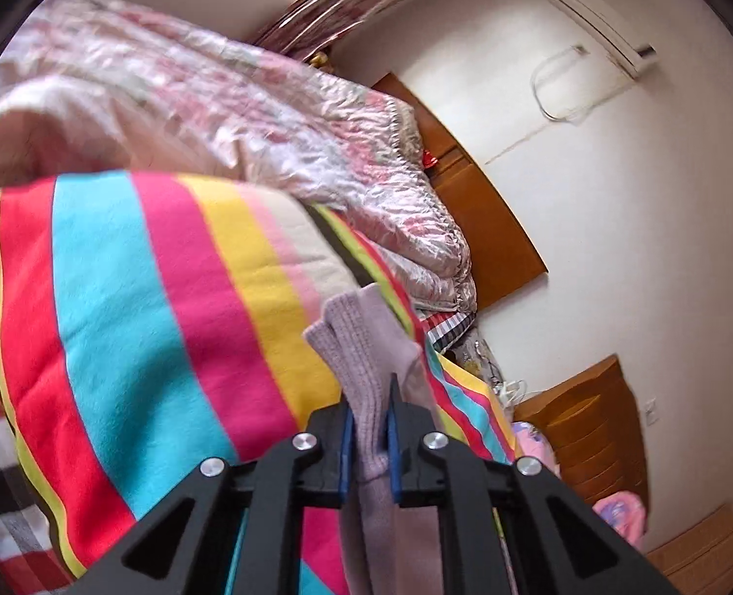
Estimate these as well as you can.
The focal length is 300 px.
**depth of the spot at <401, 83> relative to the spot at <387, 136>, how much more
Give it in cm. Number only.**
21

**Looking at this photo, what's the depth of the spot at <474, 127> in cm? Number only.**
145

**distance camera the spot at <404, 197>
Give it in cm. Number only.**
124

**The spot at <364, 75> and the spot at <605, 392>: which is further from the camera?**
spot at <364, 75>

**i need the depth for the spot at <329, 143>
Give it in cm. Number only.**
105

